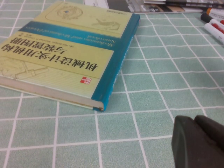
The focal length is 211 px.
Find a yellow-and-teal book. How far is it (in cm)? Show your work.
Location: (63, 52)
Endpoints: (10, 36), (121, 63)
Apparent size = sqrt((121 - 10)^2 + (63 - 36)^2) = 114 px
Real size: about 19.2 cm
Distance from the camera = focal length * real size / apparent size = 211 * 19.2 / 114 = 35.5 cm
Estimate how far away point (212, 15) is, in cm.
52.0
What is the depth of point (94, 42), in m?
0.360
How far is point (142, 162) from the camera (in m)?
0.231
